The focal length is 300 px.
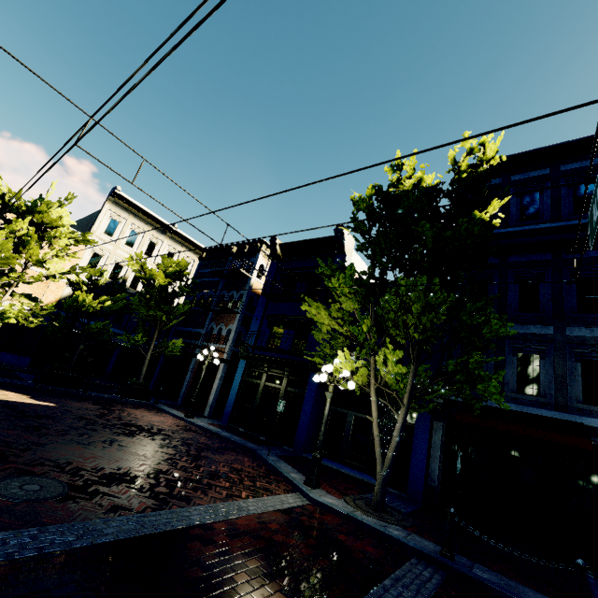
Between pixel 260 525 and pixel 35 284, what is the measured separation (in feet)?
69.5

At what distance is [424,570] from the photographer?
5473 mm

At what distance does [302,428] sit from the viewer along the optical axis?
43.9 ft

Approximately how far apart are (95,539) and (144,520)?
0.85 m

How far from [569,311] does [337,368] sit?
832cm

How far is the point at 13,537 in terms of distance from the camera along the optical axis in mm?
3521

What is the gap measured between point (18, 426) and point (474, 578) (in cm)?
1055

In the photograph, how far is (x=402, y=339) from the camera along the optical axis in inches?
364

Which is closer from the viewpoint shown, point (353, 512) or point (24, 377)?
point (353, 512)

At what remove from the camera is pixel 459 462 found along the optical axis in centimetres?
635

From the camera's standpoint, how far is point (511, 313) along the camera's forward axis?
11.2 metres

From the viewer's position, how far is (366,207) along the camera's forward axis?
864 cm

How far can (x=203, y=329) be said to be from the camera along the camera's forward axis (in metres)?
21.4

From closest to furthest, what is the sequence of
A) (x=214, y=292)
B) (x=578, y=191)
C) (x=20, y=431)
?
1. (x=20, y=431)
2. (x=578, y=191)
3. (x=214, y=292)

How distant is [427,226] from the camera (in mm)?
8680

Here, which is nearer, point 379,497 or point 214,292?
point 379,497

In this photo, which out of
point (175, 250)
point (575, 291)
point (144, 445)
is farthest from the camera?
point (175, 250)

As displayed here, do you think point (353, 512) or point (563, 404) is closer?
point (353, 512)

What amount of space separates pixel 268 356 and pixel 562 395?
11939 millimetres

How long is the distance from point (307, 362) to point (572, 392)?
9.66m

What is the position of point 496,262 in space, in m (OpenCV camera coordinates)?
(8.02, -1.50, 12.13)

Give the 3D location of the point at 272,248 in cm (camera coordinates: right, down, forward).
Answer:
(-170, -326, 1912)

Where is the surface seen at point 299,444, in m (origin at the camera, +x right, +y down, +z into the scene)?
(0.02, 6.39, 13.14)
